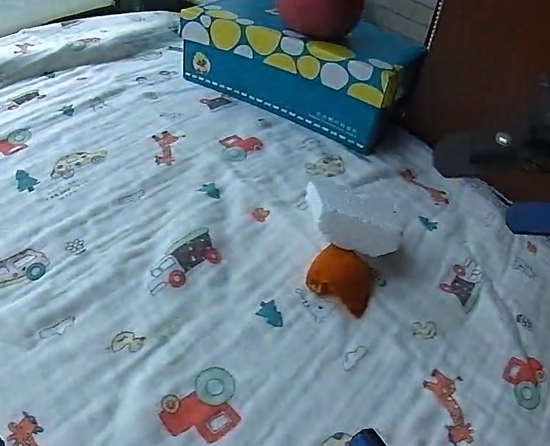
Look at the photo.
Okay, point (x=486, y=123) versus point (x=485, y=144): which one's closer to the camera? point (x=485, y=144)
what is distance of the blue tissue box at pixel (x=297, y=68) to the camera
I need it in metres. 0.402 m
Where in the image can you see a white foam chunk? (x=359, y=227)
